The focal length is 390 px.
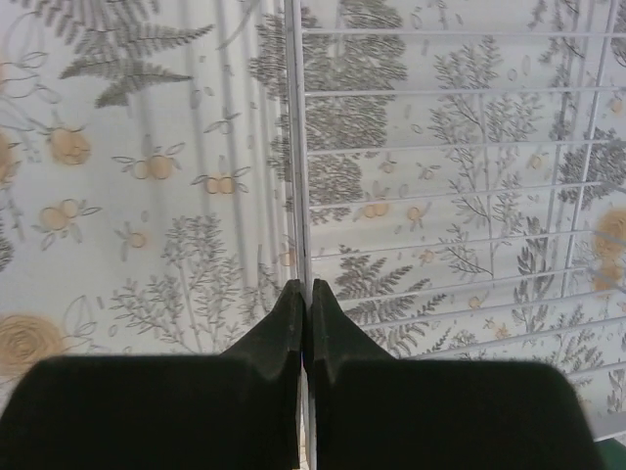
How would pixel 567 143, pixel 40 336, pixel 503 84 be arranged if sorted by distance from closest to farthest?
pixel 40 336 → pixel 503 84 → pixel 567 143

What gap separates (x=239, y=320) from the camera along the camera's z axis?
0.794 feet

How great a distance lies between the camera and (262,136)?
21.6 centimetres

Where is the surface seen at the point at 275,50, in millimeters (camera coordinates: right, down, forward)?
(-20, -101, 206)

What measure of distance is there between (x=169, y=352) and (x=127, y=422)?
0.226m

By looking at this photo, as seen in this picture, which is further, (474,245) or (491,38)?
(474,245)

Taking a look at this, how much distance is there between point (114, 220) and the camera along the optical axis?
209 millimetres

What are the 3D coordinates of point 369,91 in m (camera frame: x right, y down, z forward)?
(0.033, -0.086, 0.224)

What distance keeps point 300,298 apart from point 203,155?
125 mm

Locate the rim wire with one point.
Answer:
[295,148]

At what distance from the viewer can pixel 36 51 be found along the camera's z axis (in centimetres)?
18.1

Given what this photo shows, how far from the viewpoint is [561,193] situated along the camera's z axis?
0.908 feet

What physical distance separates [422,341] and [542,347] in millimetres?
114

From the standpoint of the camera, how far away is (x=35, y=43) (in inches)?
7.07

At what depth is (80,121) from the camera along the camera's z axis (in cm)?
19.2

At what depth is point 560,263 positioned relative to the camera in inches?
11.57

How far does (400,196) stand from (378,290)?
0.065m

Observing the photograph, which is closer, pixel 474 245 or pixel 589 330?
pixel 474 245
